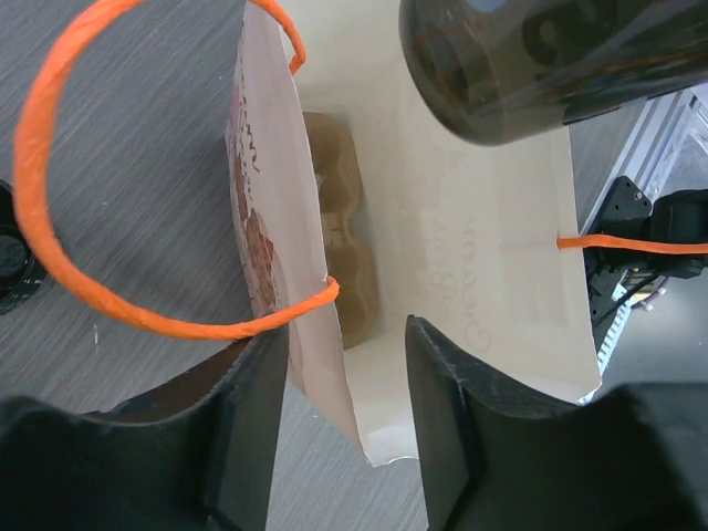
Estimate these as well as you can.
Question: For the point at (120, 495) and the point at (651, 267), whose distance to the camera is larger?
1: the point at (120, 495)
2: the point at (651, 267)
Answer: 2

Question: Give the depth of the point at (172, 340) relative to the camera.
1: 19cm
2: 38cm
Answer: 2

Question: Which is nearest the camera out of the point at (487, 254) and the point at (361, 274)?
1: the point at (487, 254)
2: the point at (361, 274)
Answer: 1

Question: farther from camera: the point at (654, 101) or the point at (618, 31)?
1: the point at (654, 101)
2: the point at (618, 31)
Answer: 1

